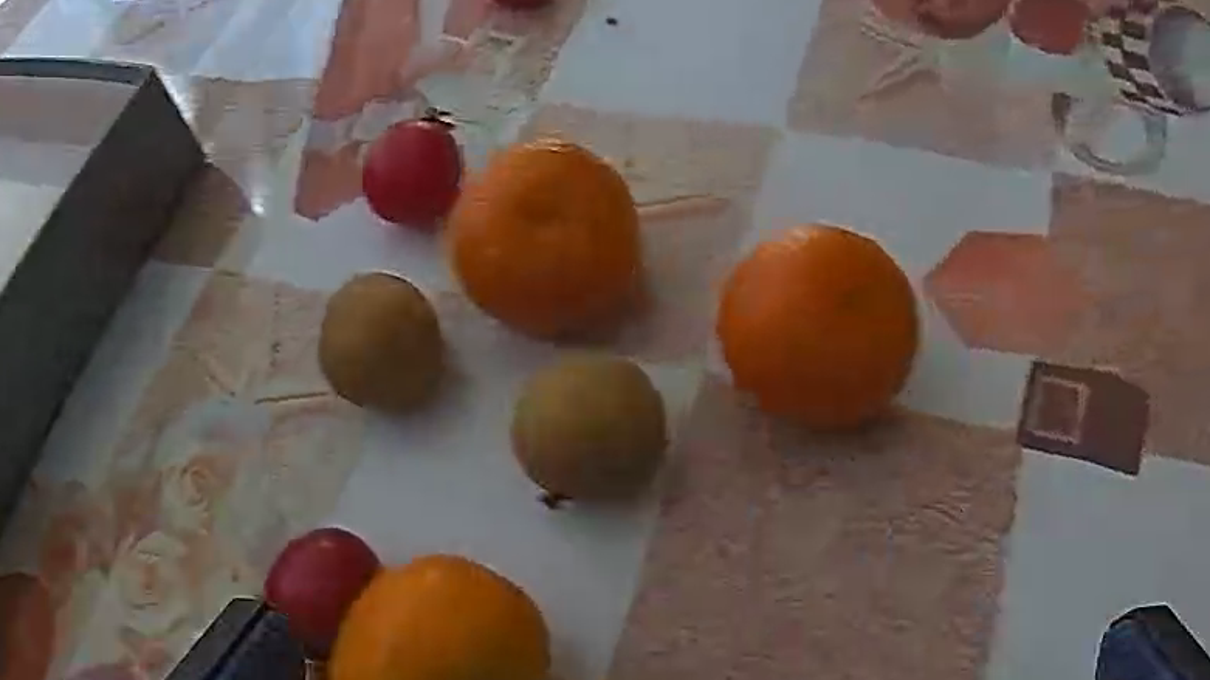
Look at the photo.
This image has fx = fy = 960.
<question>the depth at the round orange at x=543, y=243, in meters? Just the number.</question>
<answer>0.172</answer>
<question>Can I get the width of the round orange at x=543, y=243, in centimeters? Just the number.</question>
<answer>3.7</answer>
